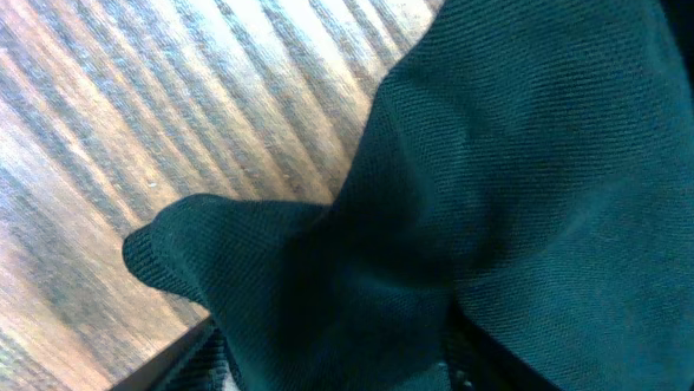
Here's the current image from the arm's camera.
Q1. Kindly provide the distance between the point at x=458, y=181 and the point at x=571, y=142. Use centimeters.
A1. about 2.4 centimetres

Q2. Can you tell how far the point at x=584, y=271 is from the camera? Use centimeters.
A2. about 9.3 centimetres

Q3. How far is the point at x=571, y=142 from where the picture was taken? Use centimeters.
A3. about 8.0 centimetres

Q4. I want to know how far the point at x=458, y=181 is from the camera. Use centimeters.
A4. about 8.4 centimetres

Q5. What's the depth to the point at x=106, y=245? Use centimeters.
A5. about 8.9 centimetres

Q6. What is the distance between the camera and the point at x=217, y=129? Use centimeters.
A6. about 8.2 centimetres

Q7. does the point at x=18, y=92 sit further than 3 centimetres away from the lens
A7. yes

